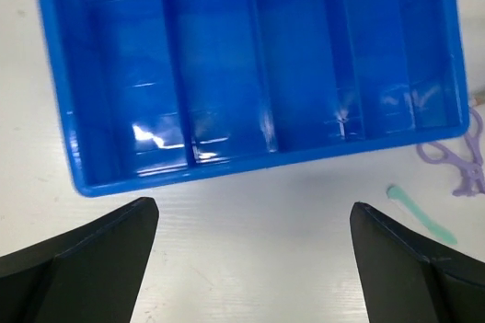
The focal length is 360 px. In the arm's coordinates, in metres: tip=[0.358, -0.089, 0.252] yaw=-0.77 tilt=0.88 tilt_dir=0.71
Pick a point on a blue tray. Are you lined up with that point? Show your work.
Blue tray: at (207, 60)
Spot straight below the gripper: (235, 180)
Offset right in the image ≈ -0.031 m
Offset up in the image ≈ 0.126 m
Image right, in the arm's axes = (cos(yaw), sin(yaw)) = (cos(-0.77), sin(-0.77)) = (0.718, -0.696)
Image up, in the arm's axes = (-sin(yaw), cos(yaw)) = (0.696, 0.718)
Move = offset right × image right + offset up × image up = -0.031 × (0.718, -0.696) + 0.126 × (0.696, 0.718) = (0.065, 0.112) m
New position = tip + move = (0.358, -0.089) + (0.065, 0.112) = (0.423, 0.023) m
Distance to move = √(0.065² + 0.112²) = 0.129 m
Lined up (within 0.02 m)? 0.129 ≥ 0.02, so no
